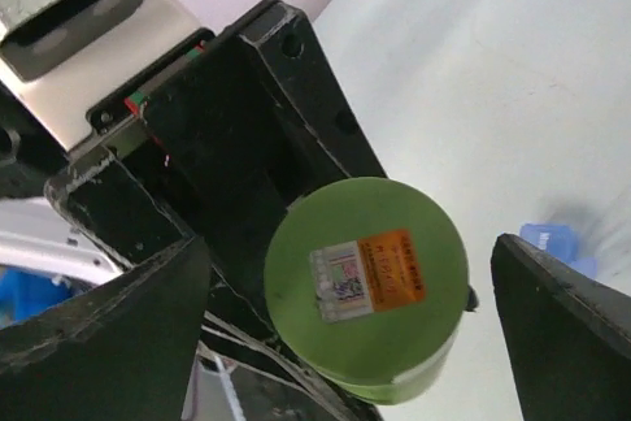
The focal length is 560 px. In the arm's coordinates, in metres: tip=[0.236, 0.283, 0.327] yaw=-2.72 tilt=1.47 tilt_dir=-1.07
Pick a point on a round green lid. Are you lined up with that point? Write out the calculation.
Round green lid: at (365, 267)
Spot straight below the gripper: (350, 245)
Offset right in the picture ≈ 0.010 m
Offset up in the picture ≈ -0.011 m
Picture right, in the arm's axes = (cos(yaw), sin(yaw)) = (cos(-2.72), sin(-2.72)) = (-0.912, -0.409)
Picture up, in the arm's axes = (-sin(yaw), cos(yaw)) = (0.409, -0.912)
Move = offset right × picture right + offset up × picture up = 0.010 × (-0.912, -0.409) + (-0.011) × (0.409, -0.912) = (-0.014, 0.006) m
New position = tip + move = (0.236, 0.283) + (-0.014, 0.006) = (0.222, 0.289) m
Length of the move = √((-0.014)² + 0.006²) = 0.015 m
Lined up (within 0.02 m)? 0.015 < 0.02, so yes
